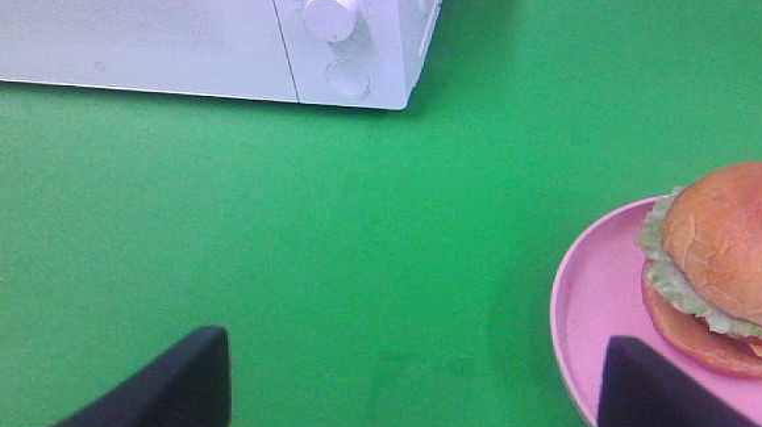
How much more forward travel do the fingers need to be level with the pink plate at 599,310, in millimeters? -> 240mm ahead.
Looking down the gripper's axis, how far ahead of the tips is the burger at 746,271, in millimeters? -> Estimated 173mm.
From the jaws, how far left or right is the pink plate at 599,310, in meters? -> Estimate: 0.111m right.
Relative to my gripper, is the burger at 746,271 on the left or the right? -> Right, no doubt.
